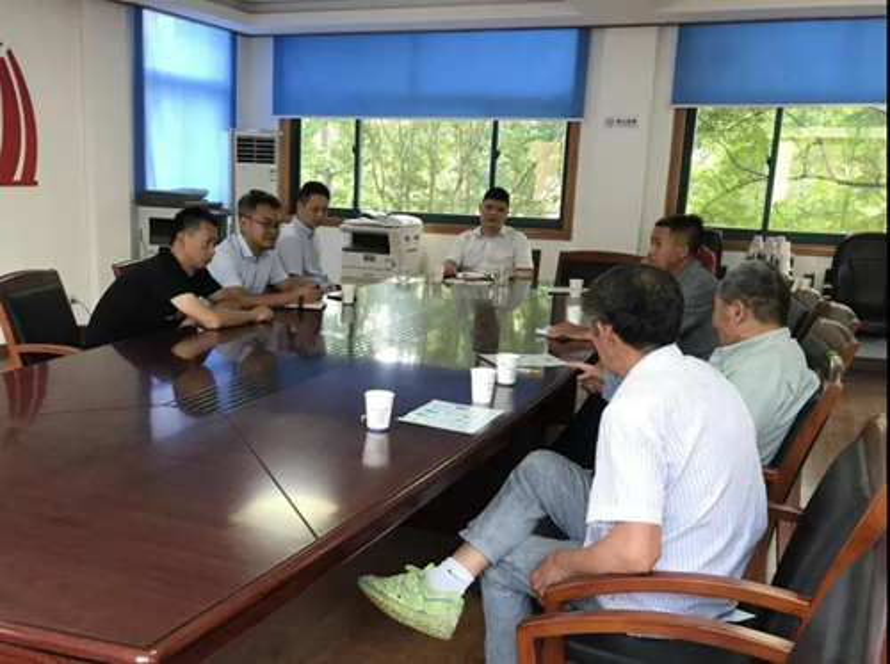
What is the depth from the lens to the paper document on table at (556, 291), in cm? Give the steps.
Edges: (539, 289), (569, 289)
True size across the view ≈ 16.7 cm
Apparent size = 569 − 539 = 30 px
Focal length ≈ 780 px
Distance from the camera = focal length × true size / apparent size = 780 × 16.7 / 30 = 434.2 cm
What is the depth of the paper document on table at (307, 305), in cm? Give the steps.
Edges: (283, 307), (326, 302)
True size across the view ≈ 18.4 cm
Apparent size = √((326 − 283)² + (307 − 302)²) = 43 px
Distance from the camera = focal length × true size / apparent size = 780 × 18.4 / 43 = 333.8 cm
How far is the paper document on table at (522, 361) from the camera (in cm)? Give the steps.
Edges: (484, 361), (565, 361)
True size across the view ≈ 26.3 cm
Apparent size = 565 − 484 = 81 px
Distance from the camera = focal length × true size / apparent size = 780 × 26.3 / 81 = 253.3 cm
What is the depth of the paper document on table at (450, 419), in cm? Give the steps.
Edges: (397, 419), (502, 410)
True size across the view ≈ 25.4 cm
Apparent size = √((502 − 397)² + (419 − 410)²) = 105 px
Distance from the camera = focal length × true size / apparent size = 780 × 25.4 / 105 = 188.7 cm
